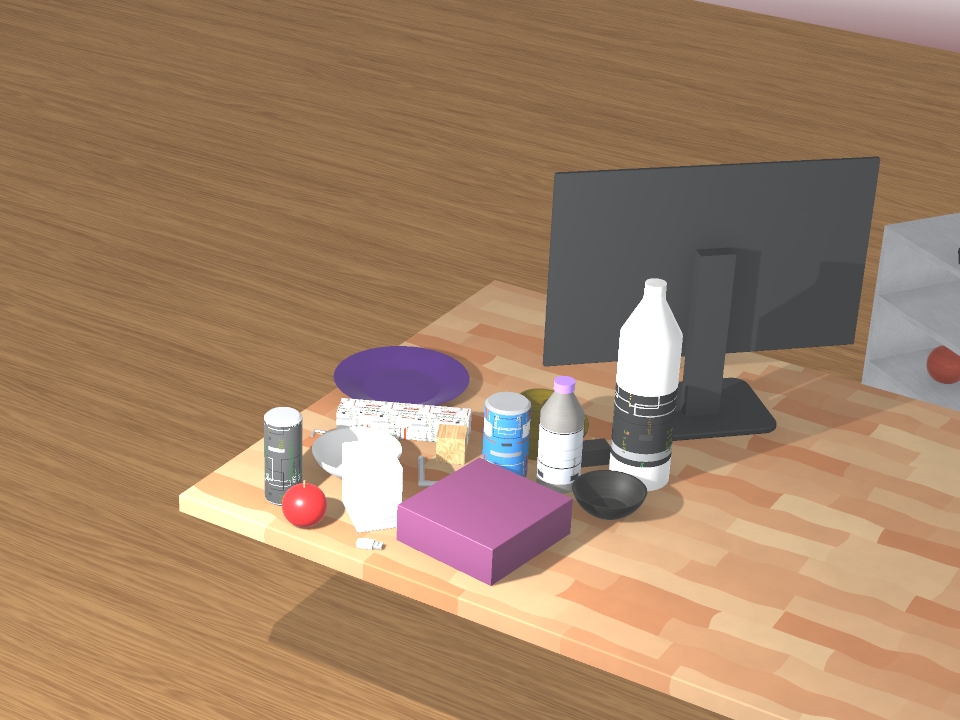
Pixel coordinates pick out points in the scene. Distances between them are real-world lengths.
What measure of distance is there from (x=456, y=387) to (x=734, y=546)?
56.4 centimetres

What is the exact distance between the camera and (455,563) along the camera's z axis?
8.373ft

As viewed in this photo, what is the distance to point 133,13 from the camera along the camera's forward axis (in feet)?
22.520

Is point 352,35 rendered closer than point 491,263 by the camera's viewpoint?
No

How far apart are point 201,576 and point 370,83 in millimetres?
2927

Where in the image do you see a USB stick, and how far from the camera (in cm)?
(368, 544), 258.7 cm

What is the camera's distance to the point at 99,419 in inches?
166.02

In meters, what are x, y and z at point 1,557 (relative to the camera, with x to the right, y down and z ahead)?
(-0.930, 0.384, 3.716)

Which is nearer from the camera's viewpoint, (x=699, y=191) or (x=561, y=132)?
(x=699, y=191)

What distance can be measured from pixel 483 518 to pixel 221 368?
6.544ft

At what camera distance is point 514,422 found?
2705mm

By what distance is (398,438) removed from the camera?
2863 mm

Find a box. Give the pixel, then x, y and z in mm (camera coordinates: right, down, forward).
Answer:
[401, 418], at (-117, 87, 2847)

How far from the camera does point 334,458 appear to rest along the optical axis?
9.160ft

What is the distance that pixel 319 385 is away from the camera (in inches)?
173.21

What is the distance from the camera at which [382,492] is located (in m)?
2.609

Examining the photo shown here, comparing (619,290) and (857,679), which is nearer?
(857,679)

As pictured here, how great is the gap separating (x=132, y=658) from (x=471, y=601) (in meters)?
1.155

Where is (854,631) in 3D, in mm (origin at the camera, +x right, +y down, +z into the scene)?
(483, 350, 2465)
